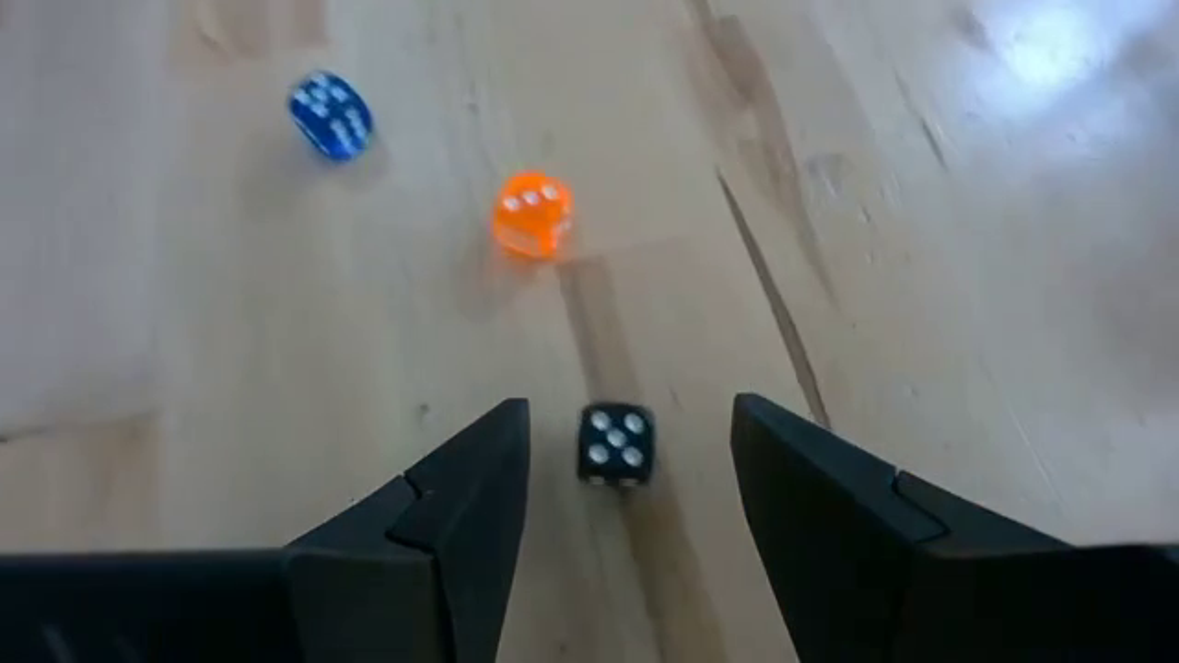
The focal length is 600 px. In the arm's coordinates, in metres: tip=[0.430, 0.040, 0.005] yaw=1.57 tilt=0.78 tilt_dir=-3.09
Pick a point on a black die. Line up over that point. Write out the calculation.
Black die: at (614, 444)
Where the gripper would land: (642, 433)
Offset right in the picture ~ -0.005 m
Offset up in the picture ~ -0.002 m
Picture right, in the arm's axes = (cos(yaw), sin(yaw)) = (cos(1.57), sin(1.57)) = (0.001, 1.000)
Picture up, in the arm's axes = (-sin(yaw), cos(yaw)) = (-1.000, 0.001)
Move = offset right * picture right + offset up * picture up = -0.005 * (0.001, 1.000) + (-0.002) * (-1.000, 0.001) = (0.002, -0.005) m
Target = tip + move = (0.430, 0.040) + (0.002, -0.005) = (0.432, 0.035) m
Length of the move = sqrt(0.002**2 + (-0.005)**2) = 0.005 m
Lined up to begin with (within 0.02 m)? 0.005 < 0.02, so yes
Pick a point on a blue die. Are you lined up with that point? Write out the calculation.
Blue die: at (330, 113)
Where the gripper would land: (642, 433)
Offset right in the picture ~ -0.068 m
Offset up in the picture ~ 0.074 m
Picture right, in the arm's axes = (cos(yaw), sin(yaw)) = (cos(1.57), sin(1.57)) = (0.001, 1.000)
Picture up, in the arm's axes = (-sin(yaw), cos(yaw)) = (-1.000, 0.001)
Move = offset right * picture right + offset up * picture up = -0.068 * (0.001, 1.000) + 0.074 * (-1.000, 0.001) = (-0.074, -0.068) m
Target = tip + move = (0.430, 0.040) + (-0.074, -0.068) = (0.356, -0.028) m
Length of the move = sqrt((-0.074)**2 + (-0.068)**2) = 0.100 m
Lined up (within 0.02 m)? 0.100 >= 0.02, so no
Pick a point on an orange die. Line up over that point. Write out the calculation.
Orange die: at (531, 214)
Where the gripper would land: (642, 433)
Offset right in the picture ~ -0.021 m
Offset up in the picture ~ 0.047 m
Picture right, in the arm's axes = (cos(yaw), sin(yaw)) = (cos(1.57), sin(1.57)) = (0.001, 1.000)
Picture up, in the arm's axes = (-sin(yaw), cos(yaw)) = (-1.000, 0.001)
Move = offset right * picture right + offset up * picture up = -0.021 * (0.001, 1.000) + 0.047 * (-1.000, 0.001) = (-0.047, -0.021) m
Target = tip + move = (0.430, 0.040) + (-0.047, -0.021) = (0.383, 0.019) m
Length of the move = sqrt((-0.047)**2 + (-0.021)**2) = 0.051 m
Lined up to begin with (within 0.02 m)? 0.051 >= 0.02, so no
